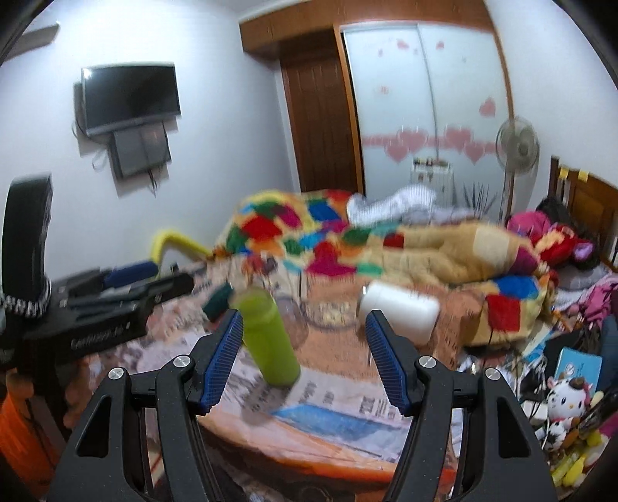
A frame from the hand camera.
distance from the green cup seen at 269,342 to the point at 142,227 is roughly 136.8 centimeters
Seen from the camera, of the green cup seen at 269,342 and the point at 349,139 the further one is the point at 349,139.
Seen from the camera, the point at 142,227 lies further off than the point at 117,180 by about 21.1 centimeters.
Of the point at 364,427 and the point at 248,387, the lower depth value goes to the point at 364,427.
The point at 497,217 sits 160.7 centimeters from the camera.
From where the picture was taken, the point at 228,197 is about 198.7 centimeters away.
